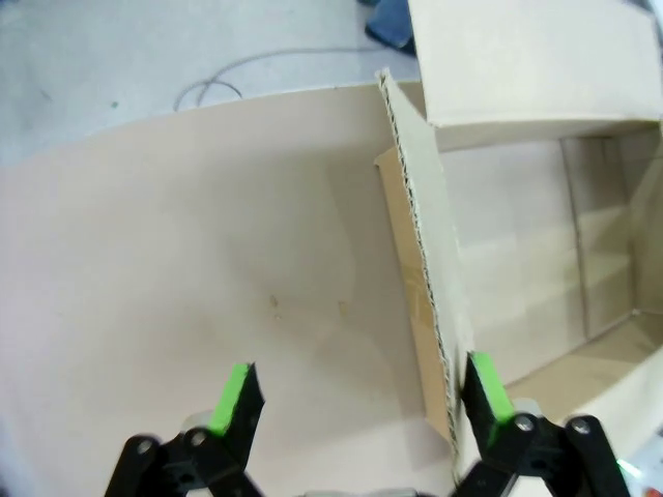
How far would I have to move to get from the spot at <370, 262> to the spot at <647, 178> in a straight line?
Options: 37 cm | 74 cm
37 cm
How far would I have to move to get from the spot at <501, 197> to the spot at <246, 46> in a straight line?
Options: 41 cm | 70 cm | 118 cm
118 cm
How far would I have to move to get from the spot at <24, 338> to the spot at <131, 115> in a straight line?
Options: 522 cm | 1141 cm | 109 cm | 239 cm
109 cm
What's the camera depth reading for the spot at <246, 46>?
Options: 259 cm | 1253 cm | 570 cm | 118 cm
118 cm
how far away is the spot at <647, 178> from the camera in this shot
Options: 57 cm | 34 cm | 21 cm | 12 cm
34 cm
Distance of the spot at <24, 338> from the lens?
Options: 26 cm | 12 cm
26 cm
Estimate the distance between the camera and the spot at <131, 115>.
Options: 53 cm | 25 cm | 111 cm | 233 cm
111 cm
